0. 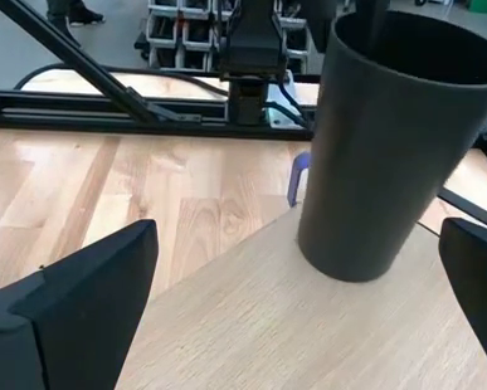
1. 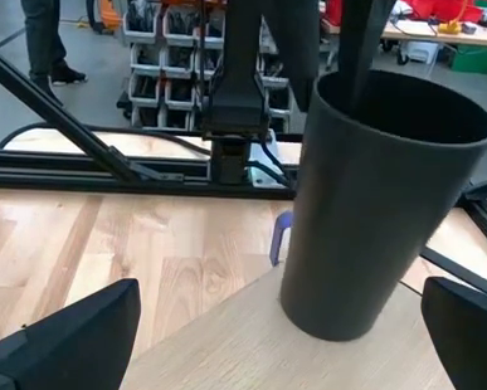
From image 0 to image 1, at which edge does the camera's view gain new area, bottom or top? Top
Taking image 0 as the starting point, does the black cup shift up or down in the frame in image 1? Down
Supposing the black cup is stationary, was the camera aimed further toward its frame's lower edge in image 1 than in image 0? No
